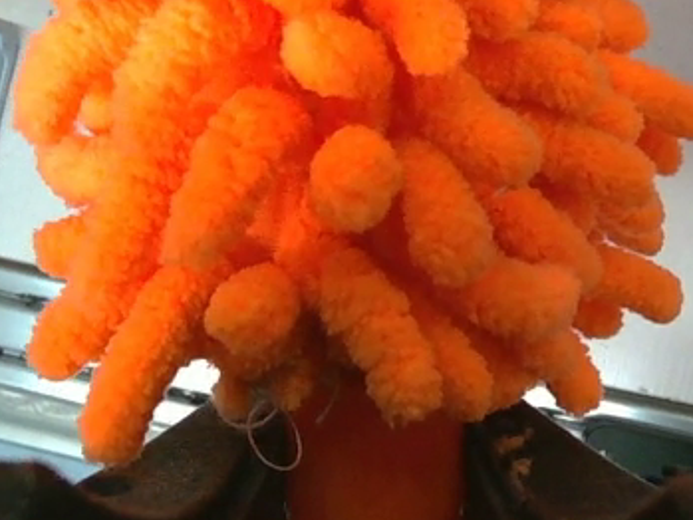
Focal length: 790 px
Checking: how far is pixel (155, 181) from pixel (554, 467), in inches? 2.1 in
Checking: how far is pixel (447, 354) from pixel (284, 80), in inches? 1.5 in
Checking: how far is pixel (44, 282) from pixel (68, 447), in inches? 3.3 in
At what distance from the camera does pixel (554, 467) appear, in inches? 3.2 in
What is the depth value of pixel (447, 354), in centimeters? 9.5 cm
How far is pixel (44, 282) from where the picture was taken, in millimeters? 402 mm
